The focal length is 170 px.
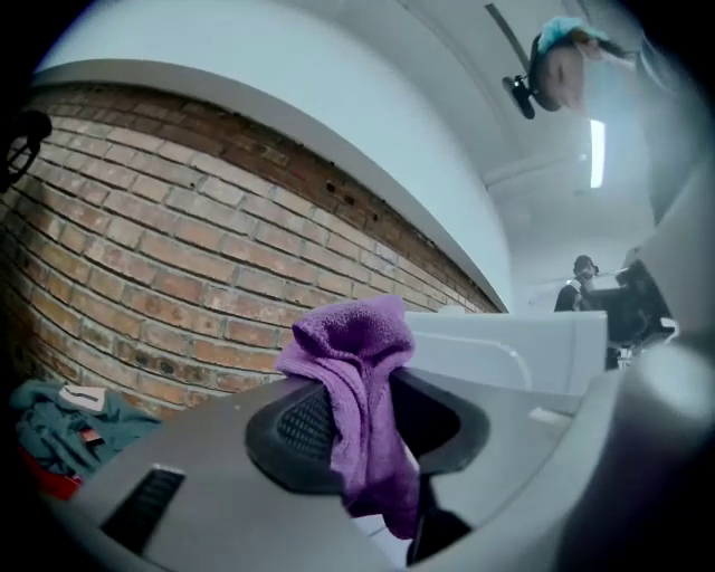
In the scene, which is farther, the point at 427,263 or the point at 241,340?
the point at 427,263

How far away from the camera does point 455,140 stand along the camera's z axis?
1133 mm

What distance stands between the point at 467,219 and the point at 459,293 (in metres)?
0.47

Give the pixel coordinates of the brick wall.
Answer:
(168, 246)

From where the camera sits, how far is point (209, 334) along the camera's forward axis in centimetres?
28.1

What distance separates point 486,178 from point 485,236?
1.05 meters

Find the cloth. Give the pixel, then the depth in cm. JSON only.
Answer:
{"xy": [360, 385], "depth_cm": 9.1}

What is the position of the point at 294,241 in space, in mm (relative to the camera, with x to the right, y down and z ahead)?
(-172, -112, 418)

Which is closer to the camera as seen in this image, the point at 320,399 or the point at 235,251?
the point at 320,399

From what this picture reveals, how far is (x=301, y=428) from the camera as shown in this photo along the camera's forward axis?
0.06 meters

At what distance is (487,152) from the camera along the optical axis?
1385 millimetres

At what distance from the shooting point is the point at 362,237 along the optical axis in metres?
0.56

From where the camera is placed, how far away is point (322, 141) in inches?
15.08

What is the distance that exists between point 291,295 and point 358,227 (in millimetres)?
311

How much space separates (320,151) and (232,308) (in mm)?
488

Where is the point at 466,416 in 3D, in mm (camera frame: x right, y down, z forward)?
(40, 50, 48)

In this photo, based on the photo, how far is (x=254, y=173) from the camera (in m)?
0.36

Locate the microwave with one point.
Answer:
(508, 348)

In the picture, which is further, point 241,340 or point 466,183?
point 466,183

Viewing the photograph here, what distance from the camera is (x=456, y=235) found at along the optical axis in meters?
0.72
